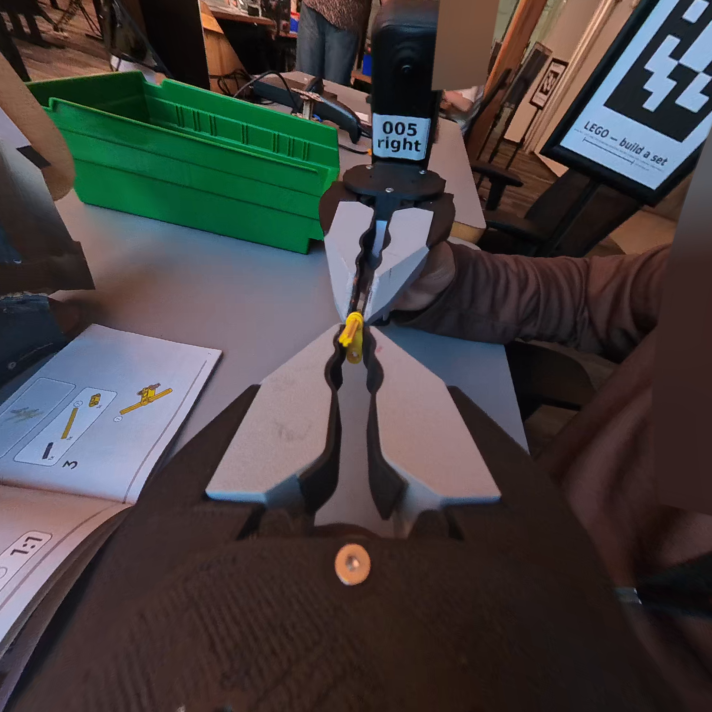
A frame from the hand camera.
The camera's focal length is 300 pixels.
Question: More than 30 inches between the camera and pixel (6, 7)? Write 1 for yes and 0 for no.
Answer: 1

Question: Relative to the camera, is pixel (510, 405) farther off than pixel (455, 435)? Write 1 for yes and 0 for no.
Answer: 1

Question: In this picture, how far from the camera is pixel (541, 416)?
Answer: It's about 51.8 inches away.

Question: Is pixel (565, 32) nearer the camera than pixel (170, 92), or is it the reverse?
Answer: That's pixel (170, 92).

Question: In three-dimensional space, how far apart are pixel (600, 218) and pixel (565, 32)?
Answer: My estimate is 233.6 inches.

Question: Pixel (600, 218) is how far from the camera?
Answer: Around 31.8 inches.

